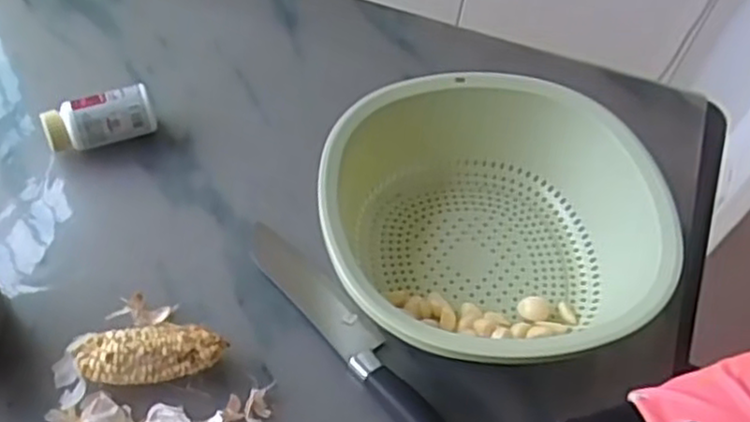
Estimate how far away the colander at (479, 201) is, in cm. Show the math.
Opposite edges: (318, 217), (680, 219)
Real size ~ 31.6 cm
Size in pixels = sqrt((680 - 318)**2 + (219 - 217)**2) = 362 px
Focal length ~ 720 px
Distance from the camera = focal length * real size / size in pixels = 720 * 31.6 / 362 = 62.9 cm
